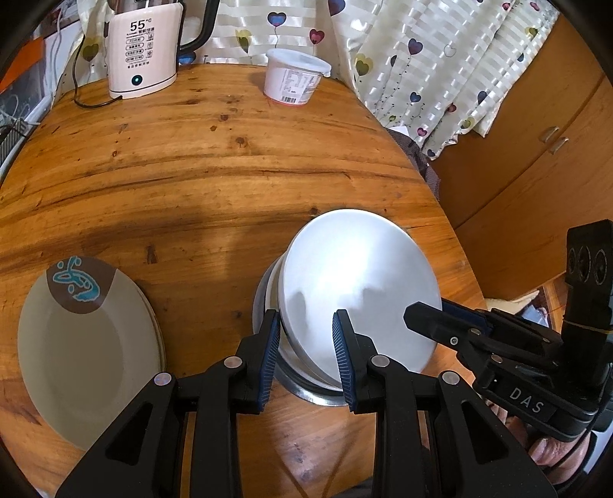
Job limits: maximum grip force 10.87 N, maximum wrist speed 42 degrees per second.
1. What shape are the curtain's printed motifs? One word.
Hearts
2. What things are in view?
A white bowl, a metal dish, a pale oval dish, a small tub, a pale appliance, a heart-patterned curtain, wooden cabinet doors and a black gripper are in view.
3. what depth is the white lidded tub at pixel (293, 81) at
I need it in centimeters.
31
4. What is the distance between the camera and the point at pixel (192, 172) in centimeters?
23
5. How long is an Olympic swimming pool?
50 metres
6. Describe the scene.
A black gripper is over a wooden table, with a tilted white bowl between its fingers and more dishes under it. A pale oval dish with a brown and blue design is on the left. At the back are a pale appliance marked 55, a small white tub and a curtain with hearts.
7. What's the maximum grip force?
10.87 N
